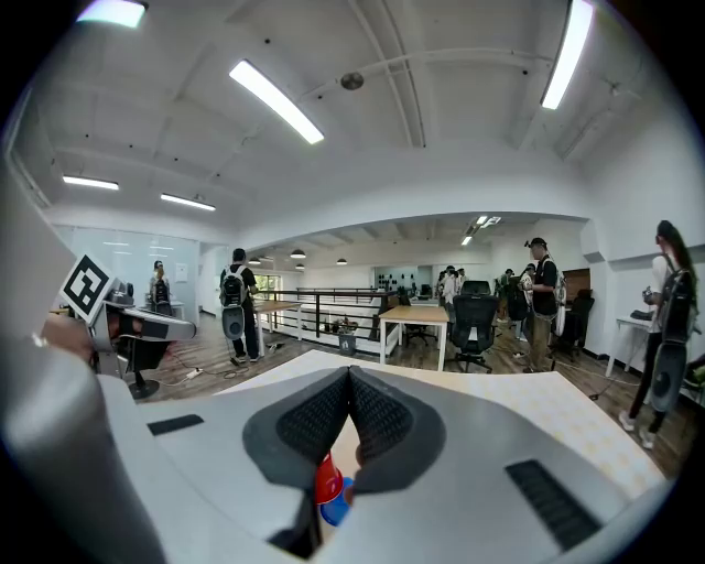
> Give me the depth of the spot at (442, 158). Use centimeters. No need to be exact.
Around 187 centimeters.
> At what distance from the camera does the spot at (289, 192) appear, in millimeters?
Roughly 3083 millimeters from the viewpoint.
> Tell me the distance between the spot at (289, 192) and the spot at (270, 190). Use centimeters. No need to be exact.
About 72 centimeters apart.
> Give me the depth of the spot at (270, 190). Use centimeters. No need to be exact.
335 centimeters, roughly.
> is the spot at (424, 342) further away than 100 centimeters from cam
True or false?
true
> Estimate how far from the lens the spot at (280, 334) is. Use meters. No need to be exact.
I'd estimate 3.28 meters.
